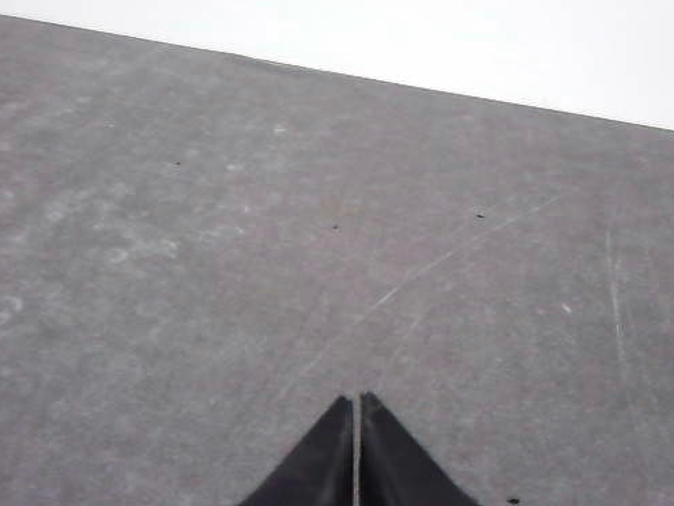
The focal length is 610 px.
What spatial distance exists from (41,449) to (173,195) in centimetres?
21.4

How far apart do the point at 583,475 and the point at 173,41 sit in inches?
24.78

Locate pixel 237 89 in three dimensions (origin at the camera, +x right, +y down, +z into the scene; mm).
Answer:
(-97, -161, 612)

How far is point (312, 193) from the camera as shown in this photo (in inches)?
17.71

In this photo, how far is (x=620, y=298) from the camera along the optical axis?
1.262 ft

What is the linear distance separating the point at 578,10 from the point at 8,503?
2.162ft

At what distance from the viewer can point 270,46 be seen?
70.0 centimetres

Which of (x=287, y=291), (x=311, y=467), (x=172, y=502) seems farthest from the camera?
(x=287, y=291)

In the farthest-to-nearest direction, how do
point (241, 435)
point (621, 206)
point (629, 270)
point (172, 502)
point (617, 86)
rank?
point (617, 86)
point (621, 206)
point (629, 270)
point (241, 435)
point (172, 502)

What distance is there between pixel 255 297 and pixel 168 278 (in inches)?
1.95

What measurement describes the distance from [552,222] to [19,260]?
0.357 meters

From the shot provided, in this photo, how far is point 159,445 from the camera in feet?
0.814

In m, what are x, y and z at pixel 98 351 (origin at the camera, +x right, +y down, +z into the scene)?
(-0.110, 0.046, 0.288)

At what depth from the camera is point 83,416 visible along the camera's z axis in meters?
0.256

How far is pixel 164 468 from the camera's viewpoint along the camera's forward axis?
0.239m

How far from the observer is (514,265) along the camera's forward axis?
40.1 centimetres

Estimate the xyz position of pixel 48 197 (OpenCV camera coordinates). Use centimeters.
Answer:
(-18.1, -3.5, 39.6)

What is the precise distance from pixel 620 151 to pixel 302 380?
470 mm

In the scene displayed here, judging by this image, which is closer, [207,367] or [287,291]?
[207,367]

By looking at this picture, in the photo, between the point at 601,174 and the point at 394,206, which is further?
the point at 601,174

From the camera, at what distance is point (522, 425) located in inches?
11.10

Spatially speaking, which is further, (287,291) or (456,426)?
(287,291)

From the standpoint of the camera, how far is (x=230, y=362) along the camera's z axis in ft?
0.961
